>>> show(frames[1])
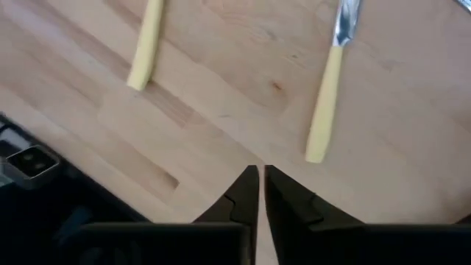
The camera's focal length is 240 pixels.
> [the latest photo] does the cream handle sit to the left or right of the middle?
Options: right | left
right
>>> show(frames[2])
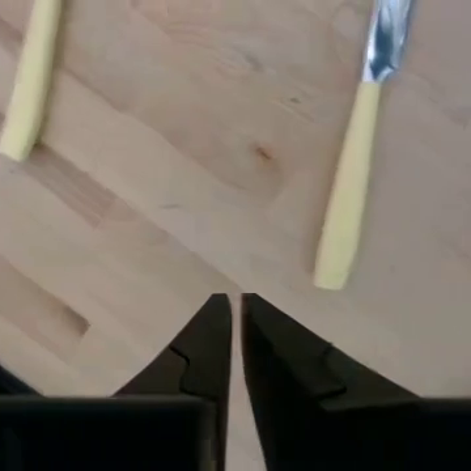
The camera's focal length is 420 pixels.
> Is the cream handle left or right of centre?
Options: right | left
right
